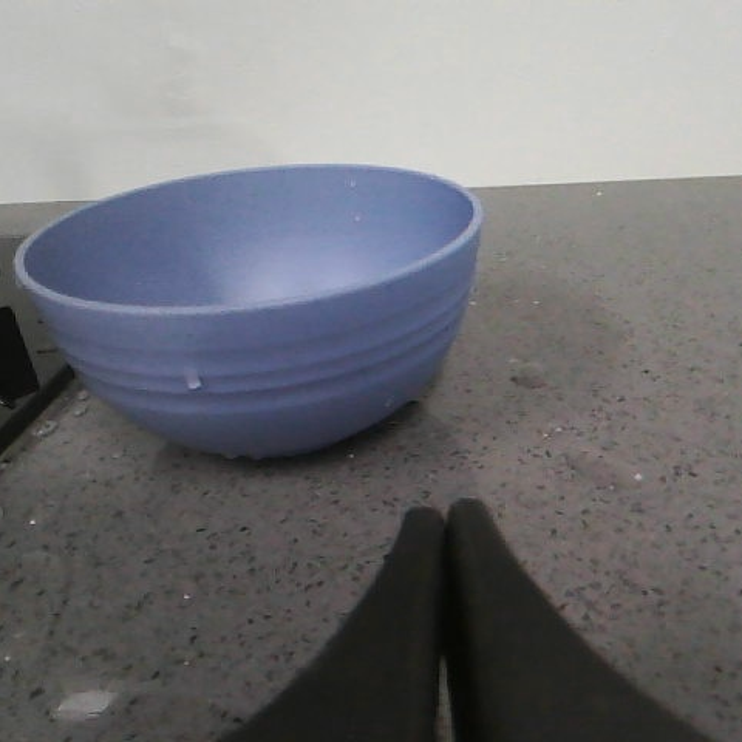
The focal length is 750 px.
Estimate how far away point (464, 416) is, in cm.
28.1
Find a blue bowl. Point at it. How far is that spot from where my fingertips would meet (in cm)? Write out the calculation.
Where the fingertips would meet: pixel (454, 560), depth ≈ 11.7 cm
Blue bowl: pixel (255, 313), depth ≈ 19.7 cm
Ahead = object depth - fingertip depth = 19.7 - 11.7 = 8.0 cm
Right of the fingertips ≈ -5.1 cm
Down from the fingertips ≈ -4.3 cm
Distance = sqrt(ahead^2 + right^2 + down^2) = sqrt(8.0^2 + (-5.1)^2 + (-4.3)^2) = 10.4 cm
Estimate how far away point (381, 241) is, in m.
0.324
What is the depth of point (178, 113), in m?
0.550
